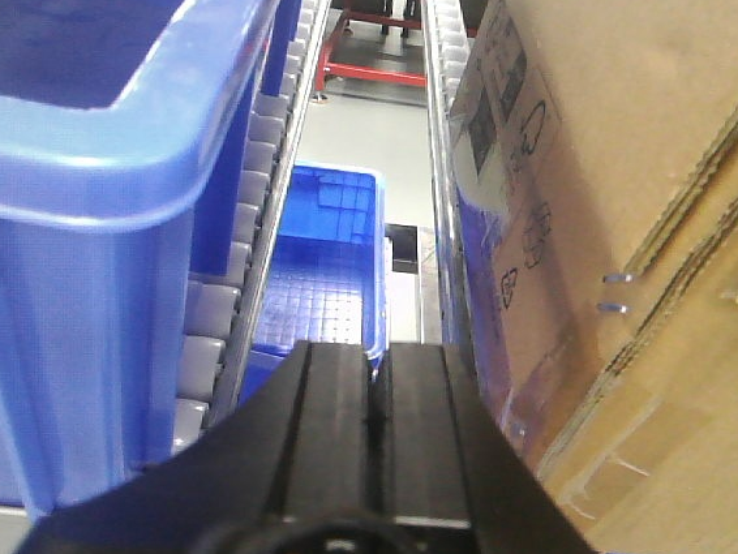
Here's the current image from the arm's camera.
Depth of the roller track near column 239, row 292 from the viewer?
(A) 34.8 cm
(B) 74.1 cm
(A) 34.8 cm

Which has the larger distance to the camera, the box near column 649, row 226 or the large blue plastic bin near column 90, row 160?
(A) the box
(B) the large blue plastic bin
(A) the box

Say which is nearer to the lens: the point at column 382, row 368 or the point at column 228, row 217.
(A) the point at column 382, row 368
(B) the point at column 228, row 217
(A) the point at column 382, row 368

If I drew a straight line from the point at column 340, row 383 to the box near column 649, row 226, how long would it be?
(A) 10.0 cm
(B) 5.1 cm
(A) 10.0 cm

